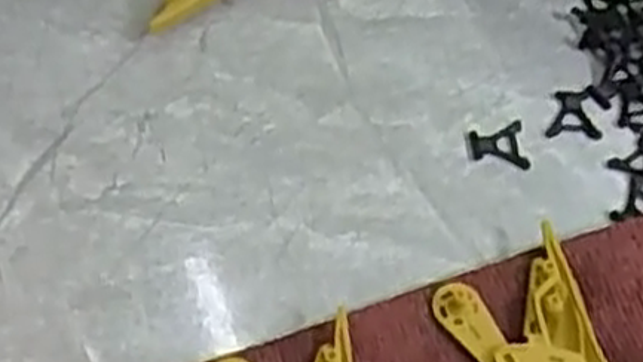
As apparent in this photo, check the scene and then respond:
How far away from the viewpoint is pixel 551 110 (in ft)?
1.405

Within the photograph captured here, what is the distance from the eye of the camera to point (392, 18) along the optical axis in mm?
449

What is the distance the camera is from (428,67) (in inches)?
17.18

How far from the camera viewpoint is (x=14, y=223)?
39.3 cm

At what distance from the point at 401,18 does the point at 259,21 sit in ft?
0.191

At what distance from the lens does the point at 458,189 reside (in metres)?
0.409

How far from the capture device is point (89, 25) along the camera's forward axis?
0.438 m

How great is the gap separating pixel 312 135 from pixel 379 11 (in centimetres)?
6.7

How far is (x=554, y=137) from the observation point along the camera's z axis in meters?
0.423

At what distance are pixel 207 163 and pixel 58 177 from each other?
0.179 ft

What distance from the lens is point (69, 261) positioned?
389 mm

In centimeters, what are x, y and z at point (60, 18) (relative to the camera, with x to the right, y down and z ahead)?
(-10.6, -6.6, 44.0)

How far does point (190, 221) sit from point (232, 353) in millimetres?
53

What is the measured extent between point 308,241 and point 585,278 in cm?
9.6

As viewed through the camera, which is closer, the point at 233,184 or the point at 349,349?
the point at 349,349

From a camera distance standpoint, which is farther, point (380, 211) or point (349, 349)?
point (380, 211)

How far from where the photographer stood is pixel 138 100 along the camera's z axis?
41.9 cm

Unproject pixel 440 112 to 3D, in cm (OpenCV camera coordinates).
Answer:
(4.5, -2.7, 42.4)

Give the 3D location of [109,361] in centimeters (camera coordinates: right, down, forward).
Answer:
(-7.1, 6.0, 37.1)

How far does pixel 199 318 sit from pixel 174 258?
0.079 ft
